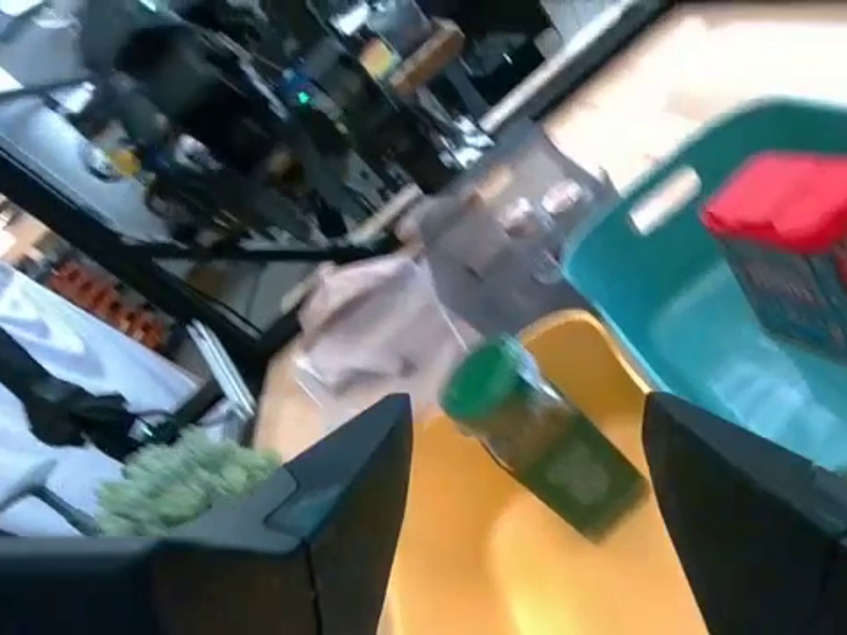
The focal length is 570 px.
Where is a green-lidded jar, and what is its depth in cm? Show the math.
Location: (509, 408)
Opposite edges: (510, 471), (574, 408)
Size in the image = √((574 − 510)² + (471 − 408)²) = 90 px
Real size ≈ 3.9 cm
Distance from the camera = focal length × real size ÷ size in the image = 570 × 3.9 ÷ 90 = 24.7 cm
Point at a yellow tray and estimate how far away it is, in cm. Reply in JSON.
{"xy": [498, 574], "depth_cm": 31.4}
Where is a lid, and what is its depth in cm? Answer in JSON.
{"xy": [794, 196], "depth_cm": 23.3}
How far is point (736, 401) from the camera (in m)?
0.29
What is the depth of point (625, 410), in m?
0.32
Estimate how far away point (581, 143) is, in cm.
60.2
